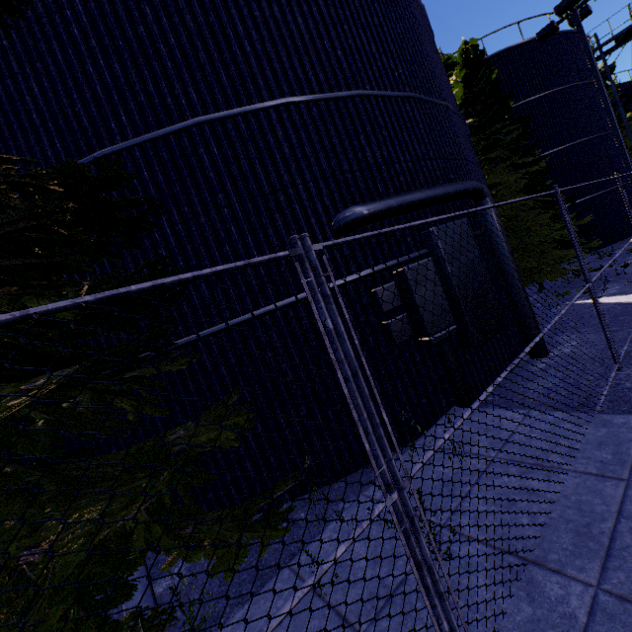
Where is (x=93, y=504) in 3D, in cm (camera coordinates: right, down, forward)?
(-127, 107, 180)

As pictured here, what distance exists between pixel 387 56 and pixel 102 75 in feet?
16.8

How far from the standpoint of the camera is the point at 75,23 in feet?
15.6

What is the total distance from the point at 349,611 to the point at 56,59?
795 cm

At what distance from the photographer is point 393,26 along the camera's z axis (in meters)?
6.60

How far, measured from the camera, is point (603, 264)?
13.5 m

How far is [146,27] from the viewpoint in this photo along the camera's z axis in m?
4.82

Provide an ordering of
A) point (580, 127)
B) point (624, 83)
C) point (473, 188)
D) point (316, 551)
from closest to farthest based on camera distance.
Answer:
point (316, 551) → point (473, 188) → point (580, 127) → point (624, 83)

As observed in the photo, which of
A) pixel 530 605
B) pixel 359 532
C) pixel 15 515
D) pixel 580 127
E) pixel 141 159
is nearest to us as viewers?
pixel 359 532

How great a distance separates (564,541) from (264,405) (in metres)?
3.75

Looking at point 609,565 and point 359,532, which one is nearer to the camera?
point 359,532

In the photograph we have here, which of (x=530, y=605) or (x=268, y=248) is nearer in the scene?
(x=530, y=605)

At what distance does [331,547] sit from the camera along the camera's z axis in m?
3.54

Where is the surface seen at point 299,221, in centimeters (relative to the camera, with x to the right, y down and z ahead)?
(-26, -153, 514)

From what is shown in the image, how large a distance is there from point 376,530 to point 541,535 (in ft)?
5.19

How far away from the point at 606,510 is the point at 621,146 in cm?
1599

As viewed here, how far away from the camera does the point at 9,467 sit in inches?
94.0

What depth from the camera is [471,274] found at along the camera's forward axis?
6008mm

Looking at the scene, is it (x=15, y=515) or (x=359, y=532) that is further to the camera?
(x=15, y=515)

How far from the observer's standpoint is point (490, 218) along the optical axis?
21.6 ft

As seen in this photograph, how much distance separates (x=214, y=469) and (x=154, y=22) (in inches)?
274

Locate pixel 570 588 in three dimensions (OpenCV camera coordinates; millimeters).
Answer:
(1858, 1988, 2309)

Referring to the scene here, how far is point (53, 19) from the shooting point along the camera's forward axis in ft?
15.5
